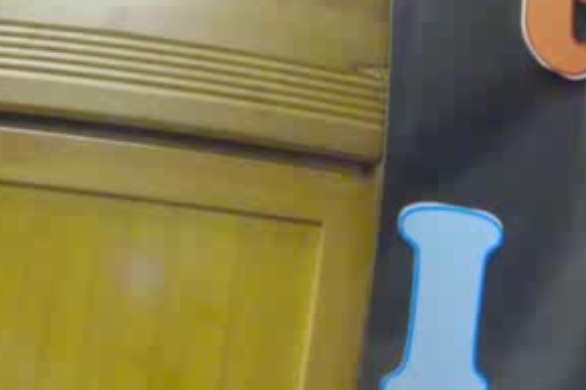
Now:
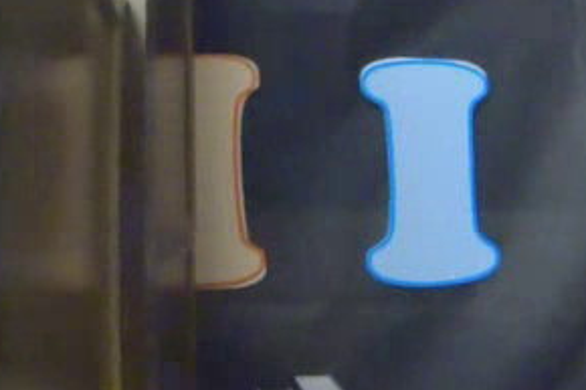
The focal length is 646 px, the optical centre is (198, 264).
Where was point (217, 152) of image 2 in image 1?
hidden
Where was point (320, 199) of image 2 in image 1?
hidden
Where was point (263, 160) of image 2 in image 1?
hidden
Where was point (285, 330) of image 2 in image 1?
out of view
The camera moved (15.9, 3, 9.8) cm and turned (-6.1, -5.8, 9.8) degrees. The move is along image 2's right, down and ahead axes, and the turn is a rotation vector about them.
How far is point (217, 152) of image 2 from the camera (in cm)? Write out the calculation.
In image 1: hidden, so can't triangulate
Estimated depth ≈ 84.0 cm
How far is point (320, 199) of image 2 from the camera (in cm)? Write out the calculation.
In image 1: hidden, so can't triangulate
Estimated depth ≈ 84.8 cm
